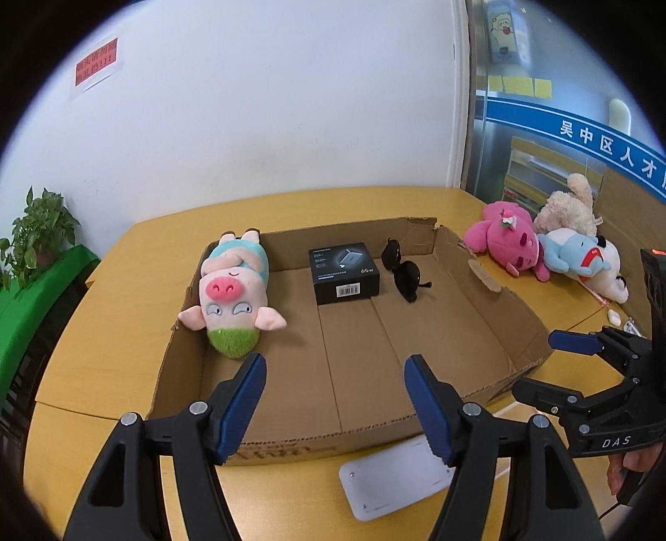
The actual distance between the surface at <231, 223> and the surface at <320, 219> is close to 25 cm.
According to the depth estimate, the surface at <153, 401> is 17 cm from the camera.
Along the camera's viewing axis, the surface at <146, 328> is 35 cm out.
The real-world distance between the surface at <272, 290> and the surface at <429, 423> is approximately 37 cm.
